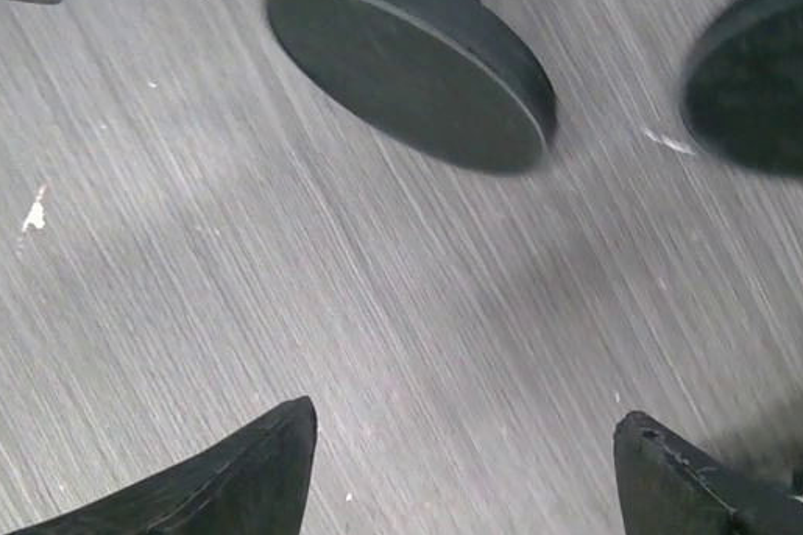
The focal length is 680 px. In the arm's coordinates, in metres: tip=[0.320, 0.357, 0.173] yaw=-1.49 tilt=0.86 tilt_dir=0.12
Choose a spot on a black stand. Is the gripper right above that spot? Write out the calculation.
Black stand: at (390, 35)
Spot straight below the gripper: (484, 371)
Error right in the picture ~ -0.025 m
Error up in the picture ~ 0.109 m
Picture right, in the arm's axes = (cos(yaw), sin(yaw)) = (cos(-1.49), sin(-1.49)) = (0.081, -0.997)
Picture up, in the arm's axes = (-sin(yaw), cos(yaw)) = (0.997, 0.081)
Move = error right * picture right + error up * picture up = -0.025 * (0.081, -0.997) + 0.109 * (0.997, 0.081) = (0.107, 0.034) m
Goal = tip + move = (0.320, 0.357) + (0.107, 0.034) = (0.427, 0.391) m
Distance to move = sqrt(0.107**2 + 0.034**2) = 0.112 m
Lined up (within 0.02 m)? 0.112 >= 0.02, so no
